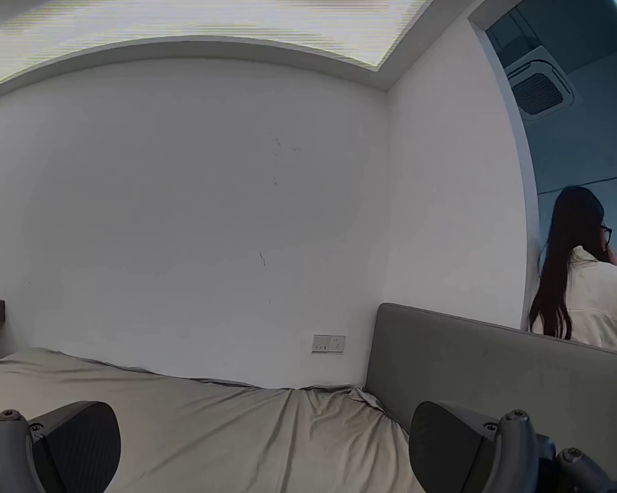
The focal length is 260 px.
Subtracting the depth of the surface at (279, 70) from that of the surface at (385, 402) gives -32.9 centimeters.
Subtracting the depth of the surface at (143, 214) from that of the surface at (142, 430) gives -52.7 centimeters.
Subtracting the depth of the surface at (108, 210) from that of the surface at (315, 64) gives 32.6 centimeters.
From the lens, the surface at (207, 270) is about 116.7 centimeters away.
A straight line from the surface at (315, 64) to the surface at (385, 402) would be 190.0 centimeters long.
